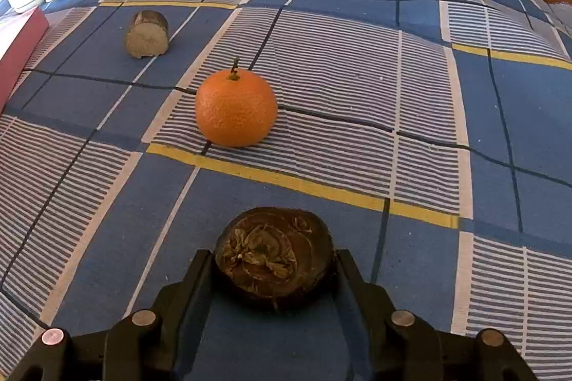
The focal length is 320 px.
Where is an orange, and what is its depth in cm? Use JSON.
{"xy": [235, 109], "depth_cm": 13.9}
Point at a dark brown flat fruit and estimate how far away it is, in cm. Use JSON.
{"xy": [275, 257], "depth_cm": 10.3}
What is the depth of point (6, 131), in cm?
17.8
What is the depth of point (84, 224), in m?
0.137
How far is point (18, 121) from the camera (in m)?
0.184
